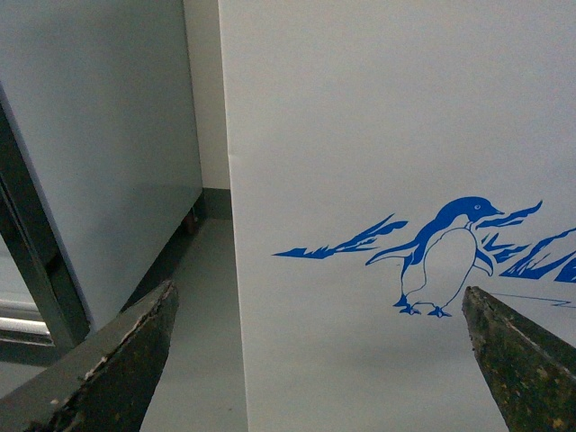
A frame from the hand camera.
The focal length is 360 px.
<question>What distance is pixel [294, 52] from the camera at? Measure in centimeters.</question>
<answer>The depth is 24.2 cm.</answer>
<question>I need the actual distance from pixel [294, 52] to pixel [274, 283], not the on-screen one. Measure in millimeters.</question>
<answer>Just about 214 mm.</answer>
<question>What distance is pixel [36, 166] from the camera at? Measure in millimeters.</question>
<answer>It's about 450 mm away.</answer>
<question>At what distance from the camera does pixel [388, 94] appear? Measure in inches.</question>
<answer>9.8 in, roughly.</answer>
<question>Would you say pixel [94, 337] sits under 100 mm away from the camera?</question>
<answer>yes</answer>
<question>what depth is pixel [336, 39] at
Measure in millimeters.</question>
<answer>About 235 mm.</answer>
